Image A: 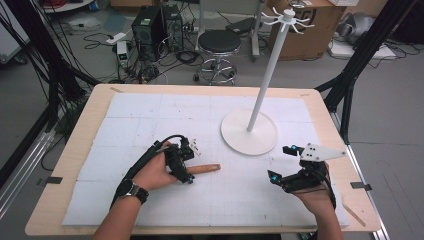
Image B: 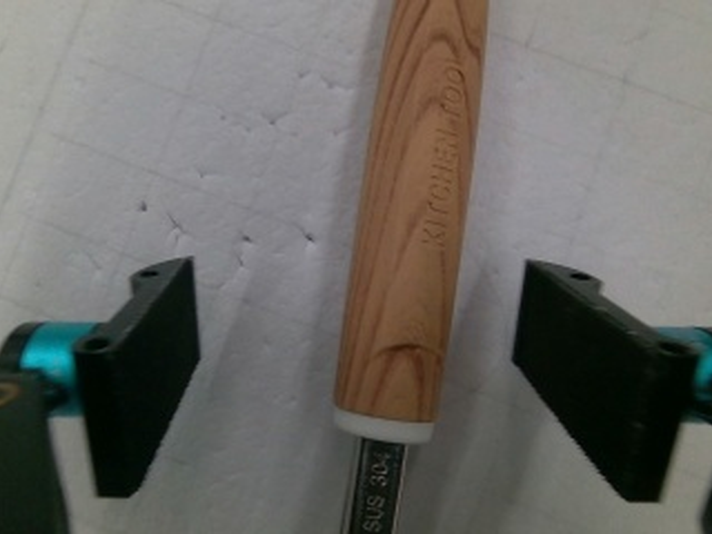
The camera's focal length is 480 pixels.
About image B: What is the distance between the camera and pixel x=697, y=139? 11.8 centimetres
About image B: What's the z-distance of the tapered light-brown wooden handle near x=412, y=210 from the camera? 9.1 centimetres
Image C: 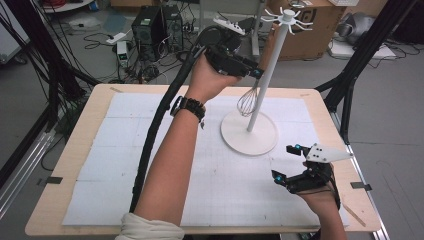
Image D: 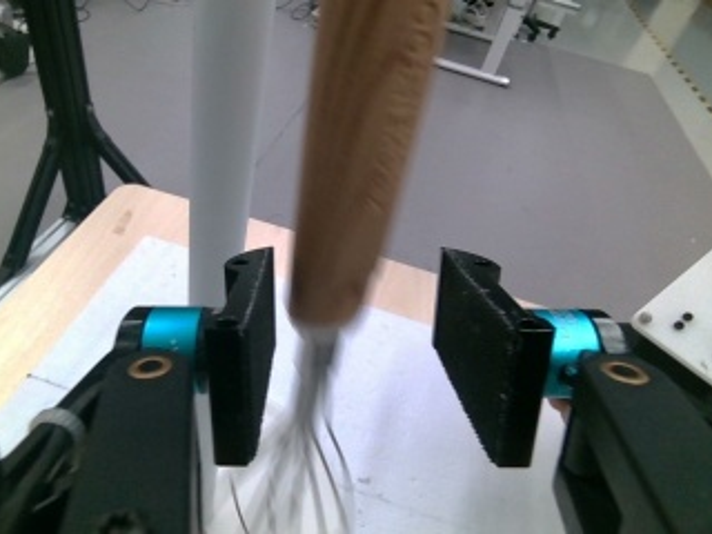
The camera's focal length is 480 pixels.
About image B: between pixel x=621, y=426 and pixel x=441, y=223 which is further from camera pixel x=441, y=223
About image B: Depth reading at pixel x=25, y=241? 10.5 centimetres
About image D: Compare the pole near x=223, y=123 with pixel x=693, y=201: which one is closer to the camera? the pole near x=223, y=123
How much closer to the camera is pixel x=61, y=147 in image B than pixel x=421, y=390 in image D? 36.3 centimetres
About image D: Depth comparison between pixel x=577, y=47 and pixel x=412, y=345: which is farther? pixel x=577, y=47
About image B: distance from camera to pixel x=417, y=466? 11.0 centimetres
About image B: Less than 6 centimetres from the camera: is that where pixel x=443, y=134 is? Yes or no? no
